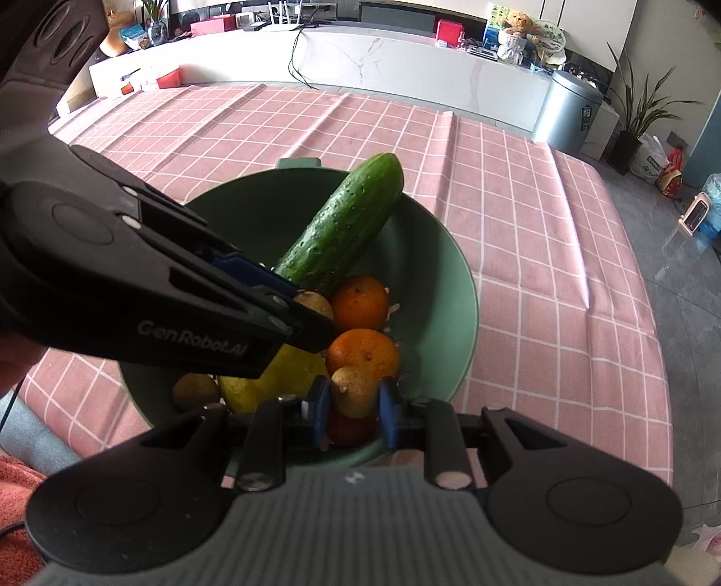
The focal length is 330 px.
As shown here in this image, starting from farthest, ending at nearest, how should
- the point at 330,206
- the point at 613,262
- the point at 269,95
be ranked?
the point at 269,95, the point at 613,262, the point at 330,206

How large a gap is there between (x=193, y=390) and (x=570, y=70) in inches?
76.78

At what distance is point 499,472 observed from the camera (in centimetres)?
6.7

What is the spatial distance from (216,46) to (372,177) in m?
1.91

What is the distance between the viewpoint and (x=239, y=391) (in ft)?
0.50

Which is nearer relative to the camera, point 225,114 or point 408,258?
point 408,258

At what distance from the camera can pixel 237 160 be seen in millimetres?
355

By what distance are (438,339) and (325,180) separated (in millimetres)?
128

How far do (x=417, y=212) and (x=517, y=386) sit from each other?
0.14m

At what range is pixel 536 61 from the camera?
1146 mm

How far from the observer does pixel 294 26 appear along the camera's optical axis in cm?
126.8

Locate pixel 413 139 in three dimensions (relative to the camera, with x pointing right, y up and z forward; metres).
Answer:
(0.076, 0.215, 0.401)

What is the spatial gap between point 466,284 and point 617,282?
0.25m

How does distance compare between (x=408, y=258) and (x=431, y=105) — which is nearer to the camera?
(x=408, y=258)

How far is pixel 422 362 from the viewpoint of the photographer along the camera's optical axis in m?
0.20

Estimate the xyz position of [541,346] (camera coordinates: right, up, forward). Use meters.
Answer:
(0.147, -0.033, 0.237)

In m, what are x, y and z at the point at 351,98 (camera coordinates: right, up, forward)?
(-0.006, 0.329, 0.468)

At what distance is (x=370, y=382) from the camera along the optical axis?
0.440ft

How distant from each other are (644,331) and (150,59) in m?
2.48

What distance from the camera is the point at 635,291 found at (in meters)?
0.28

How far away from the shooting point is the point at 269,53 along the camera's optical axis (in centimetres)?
133.5

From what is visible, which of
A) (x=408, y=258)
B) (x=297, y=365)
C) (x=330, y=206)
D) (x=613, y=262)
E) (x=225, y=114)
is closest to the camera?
(x=297, y=365)

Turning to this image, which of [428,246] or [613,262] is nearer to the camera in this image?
[428,246]
